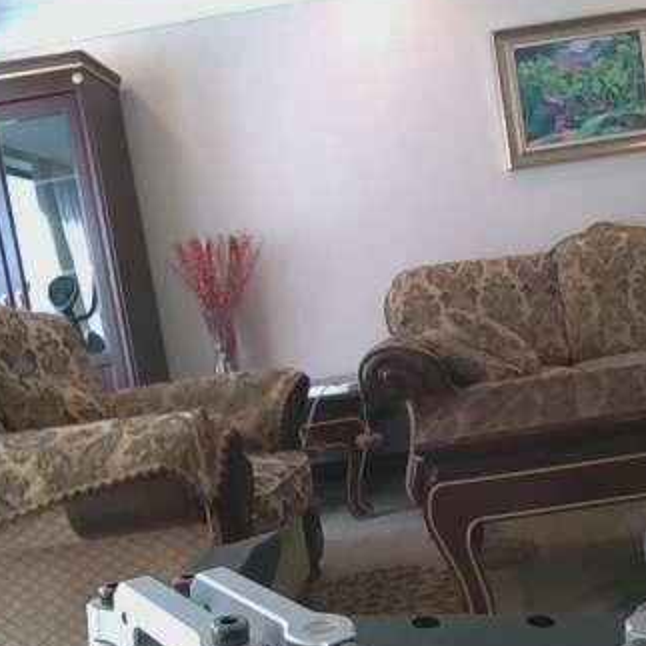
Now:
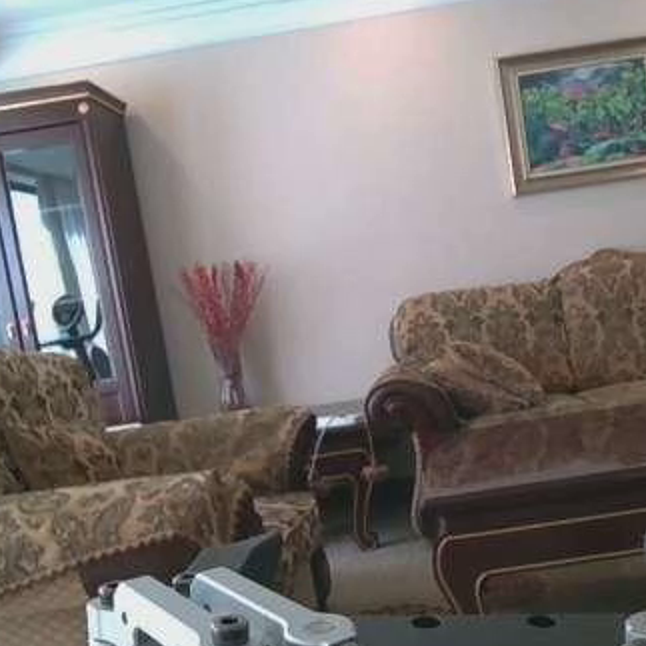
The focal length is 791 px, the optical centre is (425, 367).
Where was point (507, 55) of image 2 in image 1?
[502, 27]
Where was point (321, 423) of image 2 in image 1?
[314, 391]
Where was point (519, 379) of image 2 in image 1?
[513, 346]
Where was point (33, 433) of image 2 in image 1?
[21, 383]
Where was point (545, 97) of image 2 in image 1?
[540, 70]
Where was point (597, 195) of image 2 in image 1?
[593, 168]
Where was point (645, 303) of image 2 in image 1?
[640, 274]
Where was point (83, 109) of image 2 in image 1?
[77, 79]
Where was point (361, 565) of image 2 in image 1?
[354, 532]
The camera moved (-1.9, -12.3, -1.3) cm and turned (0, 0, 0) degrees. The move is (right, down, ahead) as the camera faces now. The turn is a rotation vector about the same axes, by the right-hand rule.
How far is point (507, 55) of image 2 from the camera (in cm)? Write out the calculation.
In image 1: (502, 27)
Lens distortion: small
Without the rotation = (502, 27) rotated by (0, 0, 0) degrees = (502, 27)
Shift in y = 27 − 55 = -28 px
Pixels from centre = 27 − 367 = -340 px
Depth = (focal length × move down − pixels from centre × move ahead) / shift = (791 × (-12.3) − (-340) × (-1.3)) / (-28) = (-9729.3 − 442) / (-28) = -10171.3 / (-28) = 363.3 cm
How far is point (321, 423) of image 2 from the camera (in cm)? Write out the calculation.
In image 1: (314, 391)
Lens distortion: small
Without the rotation = (314, 391) rotated by (0, 0, 0) degrees = (314, 391)
Shift in y = 391 − 423 = -32 px
Pixels from centre = 391 − 367 = 24 px
Depth = (focal length × move down − pixels from centre × move ahead) / shift = (791 × (-12.3) − 24 × (-1.3)) / (-32) = (-9729.3 − (-31.2)) / (-32) = -9698.1 / (-32) = 303.1 cm
